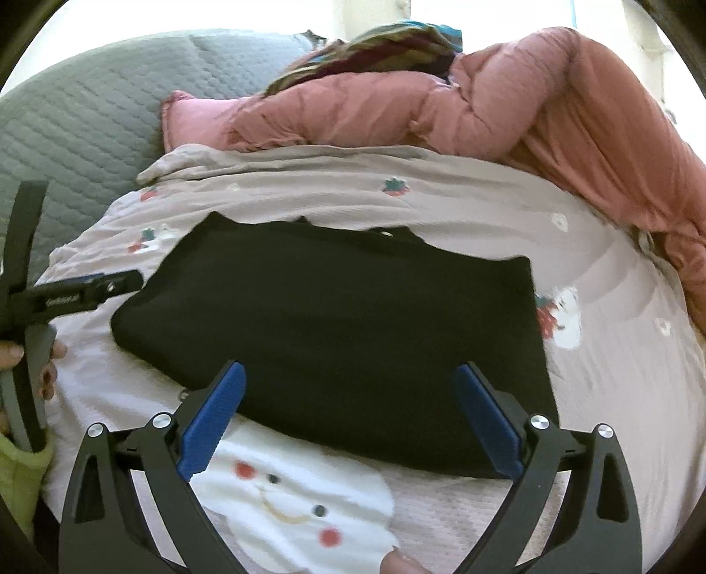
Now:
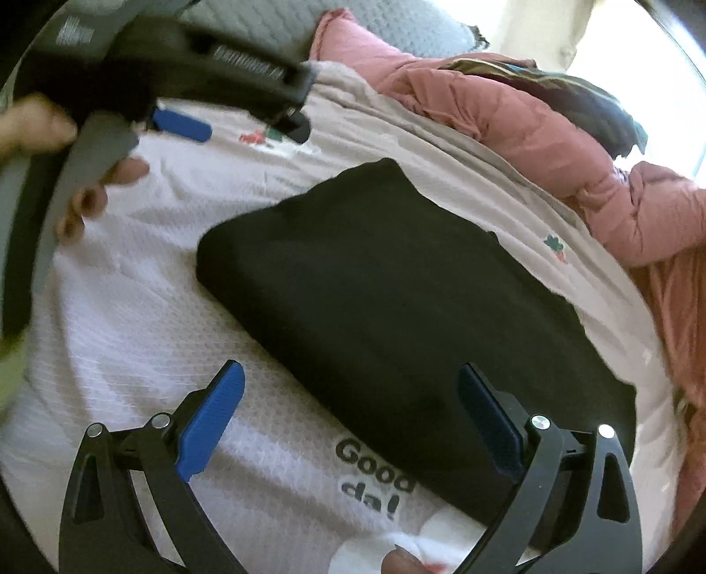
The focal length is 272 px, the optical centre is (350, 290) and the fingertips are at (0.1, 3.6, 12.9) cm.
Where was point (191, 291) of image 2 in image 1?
[119, 353]
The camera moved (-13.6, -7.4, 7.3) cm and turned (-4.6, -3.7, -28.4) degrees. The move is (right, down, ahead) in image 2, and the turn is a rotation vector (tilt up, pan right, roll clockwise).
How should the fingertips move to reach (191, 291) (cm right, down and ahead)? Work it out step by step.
Match in image 1: (119, 353)
Lens distortion: too large to triangulate
Depth ≈ 13.9 cm
Right of the camera ≈ -9.3 cm
Down from the camera ≈ 0.1 cm
From the fingertips = (right, down, depth) − fingertips = (-9.3, 0.1, 13.9) − (0.1, 3.6, 12.9) = (-9.4, -3.5, 1.0) cm
Would the fingertips close on that exact spot? no
